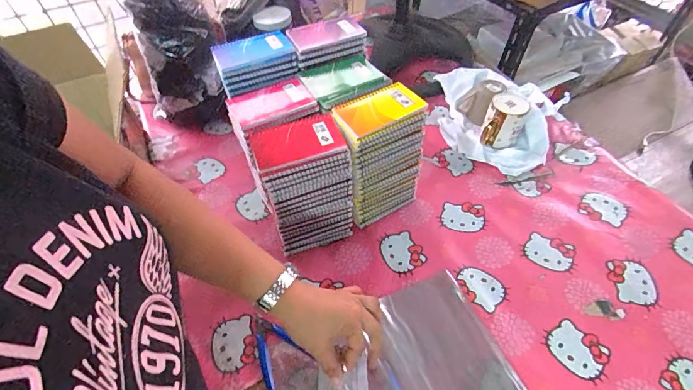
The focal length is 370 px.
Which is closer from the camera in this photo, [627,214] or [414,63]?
[627,214]

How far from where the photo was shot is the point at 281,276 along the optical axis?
0.41 m

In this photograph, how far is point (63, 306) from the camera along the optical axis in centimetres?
19.8

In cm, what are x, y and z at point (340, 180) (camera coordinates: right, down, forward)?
(-0.9, -2.2, 57.9)

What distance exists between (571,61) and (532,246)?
73.8 centimetres

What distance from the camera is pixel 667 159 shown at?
1.20 metres

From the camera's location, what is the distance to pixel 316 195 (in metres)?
0.59

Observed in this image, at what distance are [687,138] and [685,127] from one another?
0.05 metres

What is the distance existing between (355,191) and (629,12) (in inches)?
61.25

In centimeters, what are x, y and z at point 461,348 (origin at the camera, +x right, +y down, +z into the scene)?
(17.5, 23.4, 55.9)

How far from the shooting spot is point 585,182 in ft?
2.45

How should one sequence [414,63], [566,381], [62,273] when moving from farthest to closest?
[414,63] → [566,381] → [62,273]

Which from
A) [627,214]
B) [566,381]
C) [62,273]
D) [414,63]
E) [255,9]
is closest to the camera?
[62,273]

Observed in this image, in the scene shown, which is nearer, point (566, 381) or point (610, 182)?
point (566, 381)

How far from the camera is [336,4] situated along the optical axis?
1.06 metres

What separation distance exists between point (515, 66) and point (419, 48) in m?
0.26

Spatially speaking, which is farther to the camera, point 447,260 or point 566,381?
point 447,260

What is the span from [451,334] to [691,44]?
1574 mm

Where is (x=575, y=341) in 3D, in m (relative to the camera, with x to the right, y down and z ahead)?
(0.347, 0.222, 0.555)

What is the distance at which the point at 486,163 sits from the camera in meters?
0.79

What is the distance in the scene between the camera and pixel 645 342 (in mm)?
550

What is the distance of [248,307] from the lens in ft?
1.98

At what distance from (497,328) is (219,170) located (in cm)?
62.5
